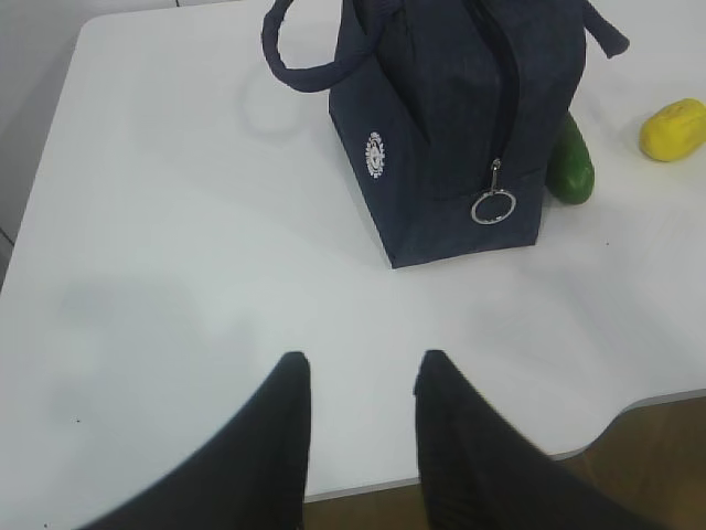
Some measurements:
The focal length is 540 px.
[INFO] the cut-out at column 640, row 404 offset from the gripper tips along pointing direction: 213 mm.
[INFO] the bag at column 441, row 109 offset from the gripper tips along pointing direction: 236 mm.
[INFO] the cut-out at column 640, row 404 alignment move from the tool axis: Right 194 mm, down 164 mm.
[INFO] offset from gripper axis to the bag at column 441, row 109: Right 50 mm, up 32 mm.
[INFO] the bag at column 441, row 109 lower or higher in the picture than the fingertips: Higher.
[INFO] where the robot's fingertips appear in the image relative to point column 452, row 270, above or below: Below.
